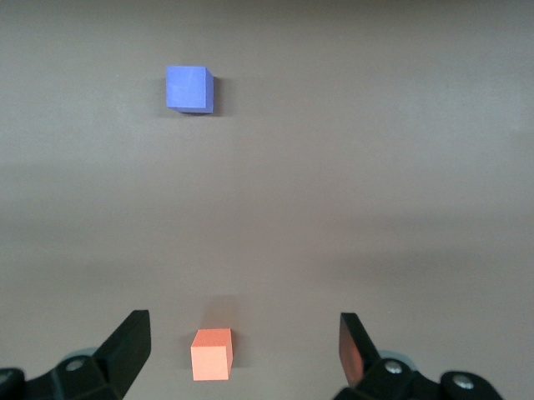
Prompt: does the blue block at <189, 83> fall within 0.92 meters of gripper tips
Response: Yes

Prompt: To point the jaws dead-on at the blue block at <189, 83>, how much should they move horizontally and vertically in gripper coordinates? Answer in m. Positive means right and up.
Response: [-0.104, 0.197]

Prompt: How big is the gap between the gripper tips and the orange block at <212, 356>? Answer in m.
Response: 0.443

